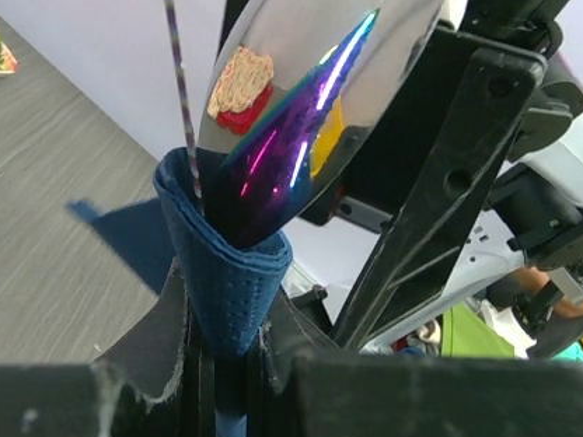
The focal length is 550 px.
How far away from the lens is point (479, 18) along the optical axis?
10.00 inches

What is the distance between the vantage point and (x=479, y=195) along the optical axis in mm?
209

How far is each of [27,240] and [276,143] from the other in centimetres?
53.2

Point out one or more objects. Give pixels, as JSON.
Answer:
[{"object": "folded napkin", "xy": [226, 264]}]

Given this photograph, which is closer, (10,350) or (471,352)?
(10,350)

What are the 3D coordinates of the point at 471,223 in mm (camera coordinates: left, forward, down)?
(-68, 217, 2)

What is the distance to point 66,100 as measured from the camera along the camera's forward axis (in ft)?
2.371

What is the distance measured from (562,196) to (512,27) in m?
0.299

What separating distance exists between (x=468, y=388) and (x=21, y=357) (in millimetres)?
490

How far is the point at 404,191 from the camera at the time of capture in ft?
0.783

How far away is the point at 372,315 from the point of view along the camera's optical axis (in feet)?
0.629

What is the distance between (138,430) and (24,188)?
0.593 metres

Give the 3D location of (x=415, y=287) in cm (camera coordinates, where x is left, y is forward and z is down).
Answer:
(-4.8, 22.3, 2.7)

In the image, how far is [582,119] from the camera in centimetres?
39.5

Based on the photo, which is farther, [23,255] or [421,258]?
[23,255]

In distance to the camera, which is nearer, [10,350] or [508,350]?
[10,350]

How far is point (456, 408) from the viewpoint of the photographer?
0.033 metres

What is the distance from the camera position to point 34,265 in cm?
51.5
